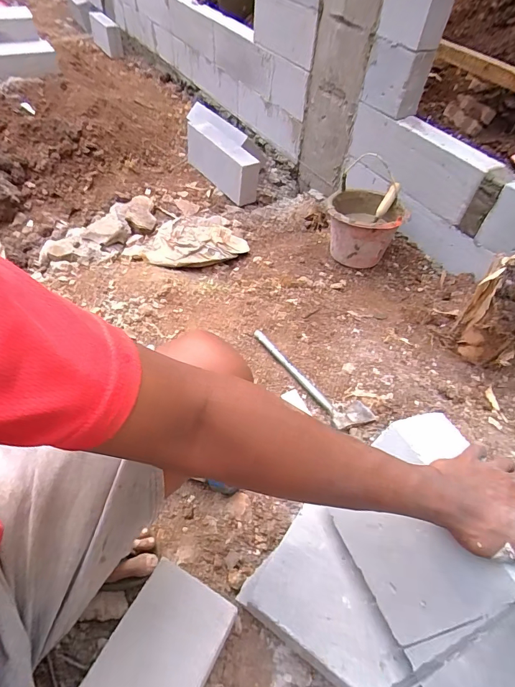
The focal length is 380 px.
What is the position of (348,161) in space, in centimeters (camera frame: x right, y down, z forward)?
(39.4, -78.7, 165.5)

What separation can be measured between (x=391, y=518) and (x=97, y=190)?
1.71 metres

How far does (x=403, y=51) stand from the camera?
1.29 metres

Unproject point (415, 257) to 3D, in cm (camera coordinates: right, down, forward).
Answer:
(59.3, -32.4, 143.9)

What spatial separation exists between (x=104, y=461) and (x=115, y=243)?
134.2 centimetres

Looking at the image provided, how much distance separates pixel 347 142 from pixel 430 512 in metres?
1.61

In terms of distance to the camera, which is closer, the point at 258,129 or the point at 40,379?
the point at 40,379

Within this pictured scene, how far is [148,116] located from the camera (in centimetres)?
221.2

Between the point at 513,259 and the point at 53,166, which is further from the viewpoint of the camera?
the point at 53,166

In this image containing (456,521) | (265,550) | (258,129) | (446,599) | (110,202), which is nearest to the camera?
(456,521)

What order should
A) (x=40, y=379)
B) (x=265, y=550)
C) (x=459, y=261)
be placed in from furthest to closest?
(x=459, y=261) > (x=265, y=550) > (x=40, y=379)

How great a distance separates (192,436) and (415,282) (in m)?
1.29

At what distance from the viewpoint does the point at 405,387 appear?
0.87 m

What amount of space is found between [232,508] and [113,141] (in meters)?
1.74

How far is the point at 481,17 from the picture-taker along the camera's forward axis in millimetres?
1979

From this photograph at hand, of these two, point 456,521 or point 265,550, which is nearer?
point 456,521

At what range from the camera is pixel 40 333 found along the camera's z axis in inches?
7.52

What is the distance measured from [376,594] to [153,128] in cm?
234.4

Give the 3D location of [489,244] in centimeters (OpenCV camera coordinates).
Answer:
(75.4, -32.3, 124.5)

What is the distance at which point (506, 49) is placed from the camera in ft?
5.84

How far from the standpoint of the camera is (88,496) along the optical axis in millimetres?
376

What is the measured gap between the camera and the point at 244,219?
5.815ft

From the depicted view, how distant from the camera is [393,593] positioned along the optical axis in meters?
0.47
